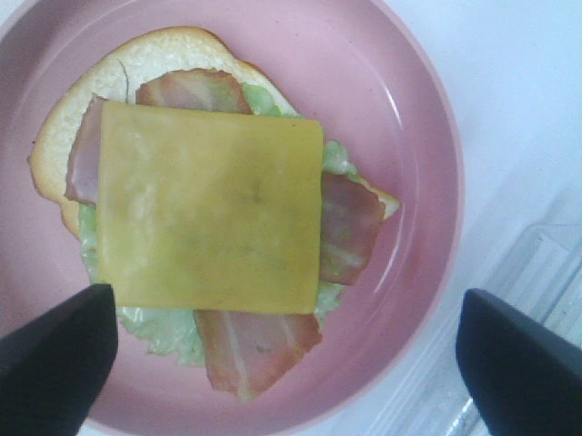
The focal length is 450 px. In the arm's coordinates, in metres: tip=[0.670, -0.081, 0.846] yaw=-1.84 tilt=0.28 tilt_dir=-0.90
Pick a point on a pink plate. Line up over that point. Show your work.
Pink plate: at (344, 59)
Going straight down, the gripper lands at: (261, 255)
Error right in the image ≈ 0.042 m
Error up in the image ≈ 0.083 m
Image right, in the arm's axes = (cos(yaw), sin(yaw)) = (cos(-1.84), sin(-1.84)) = (-0.266, -0.964)
Image up, in the arm's axes = (-sin(yaw), cos(yaw)) = (0.964, -0.266)
Move = error right × image right + error up × image up = 0.042 × (-0.266, -0.964) + 0.083 × (0.964, -0.266) = (0.069, -0.063) m
Target = tip + move = (0.670, -0.081) + (0.069, -0.063) = (0.739, -0.144) m
Distance to move = √(0.069² + (-0.063)²) = 0.093 m
Already lined up (within 0.02 m)? 0.093 ≥ 0.02, so no
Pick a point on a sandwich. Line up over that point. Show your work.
Sandwich: at (175, 79)
Going straight down, the gripper lands at: (261, 255)
Error right in the image ≈ -0.032 m
Error up in the image ≈ 0.070 m
Image right, in the arm's axes = (cos(yaw), sin(yaw)) = (cos(-1.84), sin(-1.84)) = (-0.266, -0.964)
Image up, in the arm's axes = (-sin(yaw), cos(yaw)) = (0.964, -0.266)
Move = error right × image right + error up × image up = -0.032 × (-0.266, -0.964) + 0.070 × (0.964, -0.266) = (0.076, 0.012) m
Target = tip + move = (0.670, -0.081) + (0.076, 0.012) = (0.746, -0.069) m
Distance to move = √(0.076² + 0.012²) = 0.077 m
Already lined up (within 0.02 m)? 0.077 ≥ 0.02, so no
